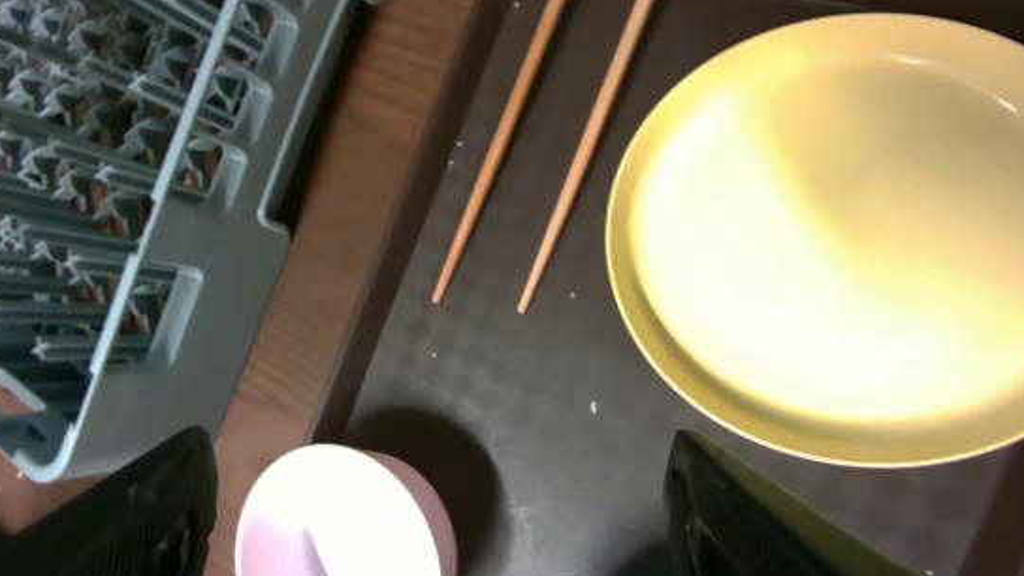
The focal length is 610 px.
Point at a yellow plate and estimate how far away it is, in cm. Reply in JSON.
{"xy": [825, 217], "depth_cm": 26.3}
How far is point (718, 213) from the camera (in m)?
0.280
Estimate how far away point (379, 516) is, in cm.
31.1
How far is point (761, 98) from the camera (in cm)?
27.7
